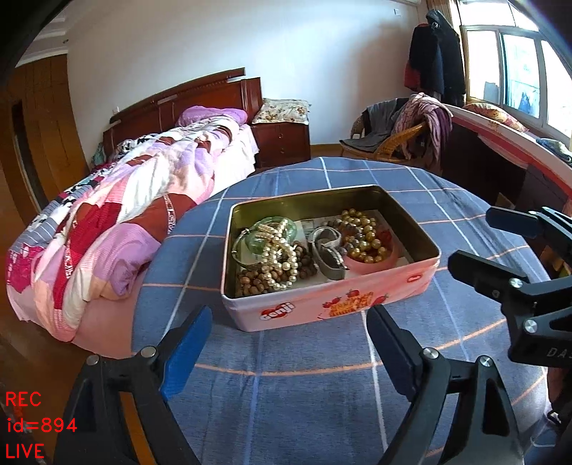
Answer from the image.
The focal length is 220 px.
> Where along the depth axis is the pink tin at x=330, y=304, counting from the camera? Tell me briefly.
I'd say 17.1 centimetres.
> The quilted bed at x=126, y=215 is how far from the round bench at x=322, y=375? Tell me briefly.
Estimated: 72.4 centimetres.
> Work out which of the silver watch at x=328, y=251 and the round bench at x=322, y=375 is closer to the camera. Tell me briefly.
Going with the round bench.
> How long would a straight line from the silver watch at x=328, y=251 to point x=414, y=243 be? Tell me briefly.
Approximately 9.9 centimetres.
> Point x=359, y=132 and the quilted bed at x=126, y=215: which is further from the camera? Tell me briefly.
Point x=359, y=132 is further.
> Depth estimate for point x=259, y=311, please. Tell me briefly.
It's roughly 16.4 centimetres from the lens.
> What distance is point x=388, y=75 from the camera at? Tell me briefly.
Close to 165.9 centimetres.
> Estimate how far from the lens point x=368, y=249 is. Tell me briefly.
Around 23.1 centimetres.
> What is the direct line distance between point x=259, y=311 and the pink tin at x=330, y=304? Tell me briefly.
The distance is about 5.7 centimetres.
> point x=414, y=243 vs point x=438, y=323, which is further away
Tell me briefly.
Point x=414, y=243 is deeper.
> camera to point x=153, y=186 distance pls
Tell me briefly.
About 63.2 centimetres from the camera.
